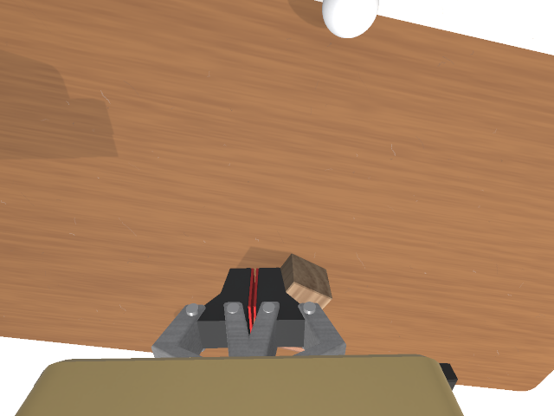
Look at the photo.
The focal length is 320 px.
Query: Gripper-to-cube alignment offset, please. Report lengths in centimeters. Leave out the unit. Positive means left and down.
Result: -3.2, +7.0
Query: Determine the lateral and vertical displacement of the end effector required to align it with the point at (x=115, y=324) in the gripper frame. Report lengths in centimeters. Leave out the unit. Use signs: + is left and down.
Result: +14.5, +15.0
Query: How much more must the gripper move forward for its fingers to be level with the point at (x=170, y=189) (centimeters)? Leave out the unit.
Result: 10.0
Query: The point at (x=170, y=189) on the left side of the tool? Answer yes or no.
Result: Yes.
